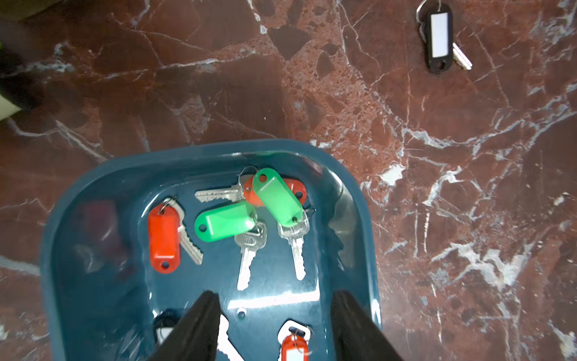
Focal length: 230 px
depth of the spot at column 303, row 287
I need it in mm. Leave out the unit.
186
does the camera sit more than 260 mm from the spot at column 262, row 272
nope
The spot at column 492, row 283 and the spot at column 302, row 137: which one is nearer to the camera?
spot at column 302, row 137
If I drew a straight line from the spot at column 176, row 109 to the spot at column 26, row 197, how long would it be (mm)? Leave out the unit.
125
